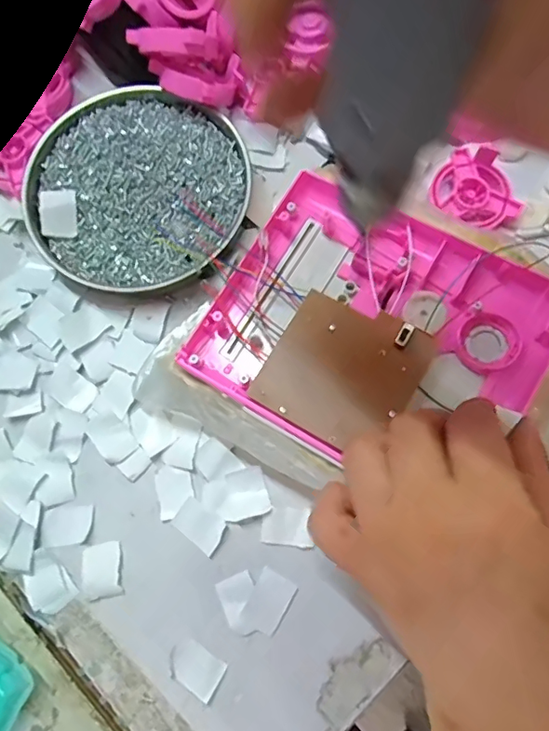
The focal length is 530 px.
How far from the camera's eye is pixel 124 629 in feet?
0.923

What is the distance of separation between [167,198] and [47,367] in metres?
0.126

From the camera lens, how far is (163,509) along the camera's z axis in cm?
29.4

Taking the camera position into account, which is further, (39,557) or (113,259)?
(113,259)

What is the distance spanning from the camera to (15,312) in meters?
0.318

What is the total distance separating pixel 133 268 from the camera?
0.323 meters

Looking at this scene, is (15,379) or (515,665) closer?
(515,665)

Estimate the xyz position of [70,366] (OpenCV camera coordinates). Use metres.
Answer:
(-0.121, 0.001, 0.313)

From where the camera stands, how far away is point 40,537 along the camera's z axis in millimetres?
290

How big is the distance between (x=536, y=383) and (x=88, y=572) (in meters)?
0.257

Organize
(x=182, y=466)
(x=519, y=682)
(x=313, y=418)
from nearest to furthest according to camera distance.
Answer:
(x=519, y=682) → (x=313, y=418) → (x=182, y=466)

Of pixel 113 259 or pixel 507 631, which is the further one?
pixel 113 259

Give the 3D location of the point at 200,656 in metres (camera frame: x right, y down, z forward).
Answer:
(-0.039, 0.152, 0.276)

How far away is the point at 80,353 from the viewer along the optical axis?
1.029 ft

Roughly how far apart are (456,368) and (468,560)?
4.53 inches

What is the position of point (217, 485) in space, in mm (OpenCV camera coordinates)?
(-32, 67, 296)

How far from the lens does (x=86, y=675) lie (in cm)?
27.5

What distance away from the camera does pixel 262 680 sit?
272 mm

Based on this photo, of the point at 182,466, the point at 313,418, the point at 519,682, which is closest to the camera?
the point at 519,682

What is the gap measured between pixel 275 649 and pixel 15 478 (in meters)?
0.171

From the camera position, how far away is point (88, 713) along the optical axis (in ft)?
0.864

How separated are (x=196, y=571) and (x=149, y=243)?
196 mm

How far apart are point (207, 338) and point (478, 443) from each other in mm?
148
